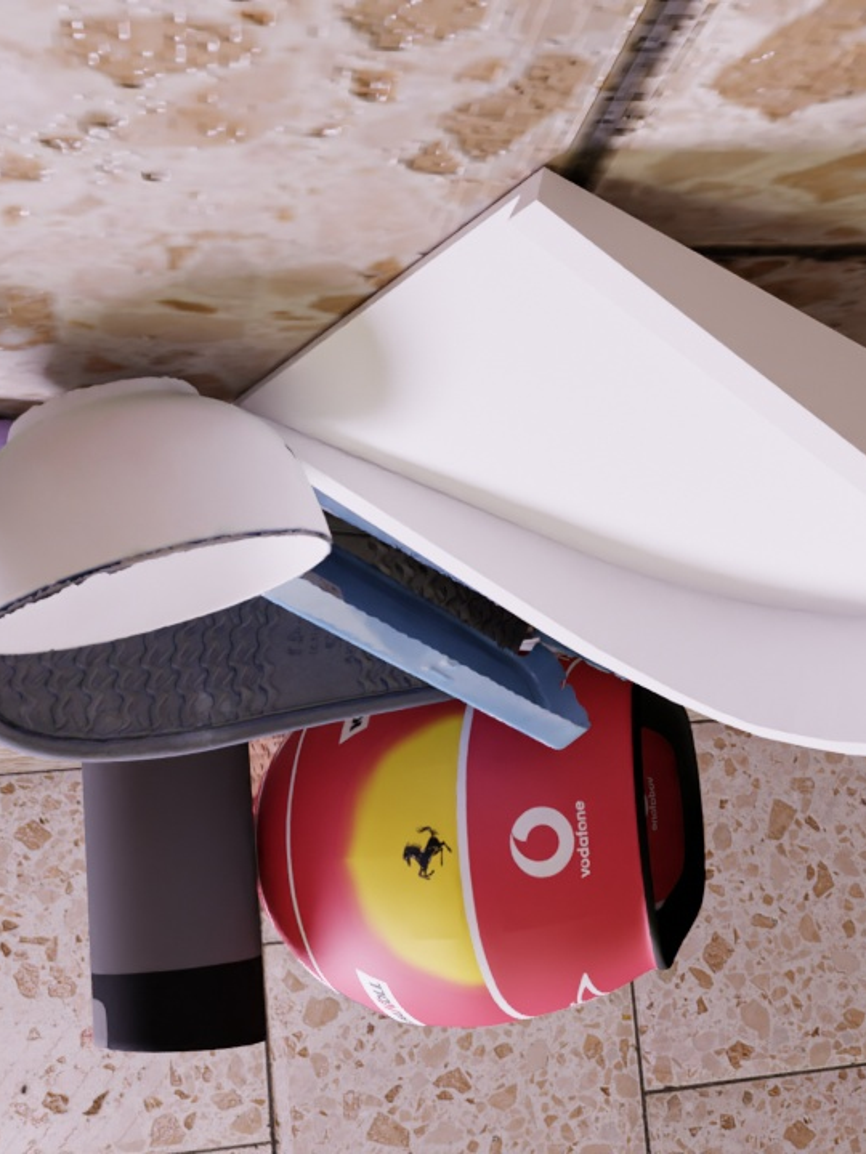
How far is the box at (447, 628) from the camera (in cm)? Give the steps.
Edge pixels: (296, 577), (588, 729)
Physical size ≈ 13.4 cm
Size in the image = √((588 - 296)² + (729 - 577)²) = 329 px
Focal length ≈ 1470 px
Depth = focal length · physical size / size in the image = 1470 · 13.4 / 329 = 59.9 cm
